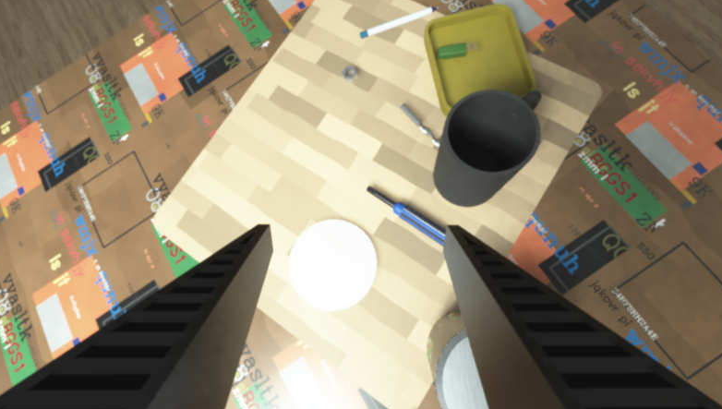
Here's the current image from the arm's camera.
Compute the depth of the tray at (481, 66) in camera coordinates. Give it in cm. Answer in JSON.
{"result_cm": 36.8}
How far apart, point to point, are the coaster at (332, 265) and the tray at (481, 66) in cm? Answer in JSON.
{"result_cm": 27.3}
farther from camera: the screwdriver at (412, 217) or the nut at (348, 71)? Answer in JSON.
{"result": "nut"}
